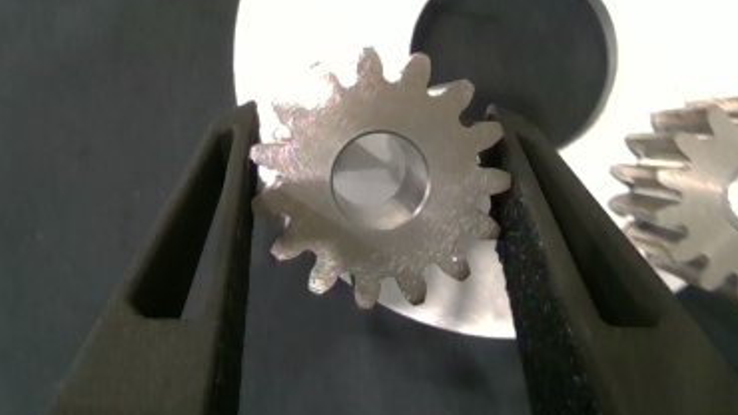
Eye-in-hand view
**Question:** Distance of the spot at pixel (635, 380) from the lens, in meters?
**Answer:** approximately 0.075 m

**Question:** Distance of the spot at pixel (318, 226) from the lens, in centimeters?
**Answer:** approximately 10.3 cm

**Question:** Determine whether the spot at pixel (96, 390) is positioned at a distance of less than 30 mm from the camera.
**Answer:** no

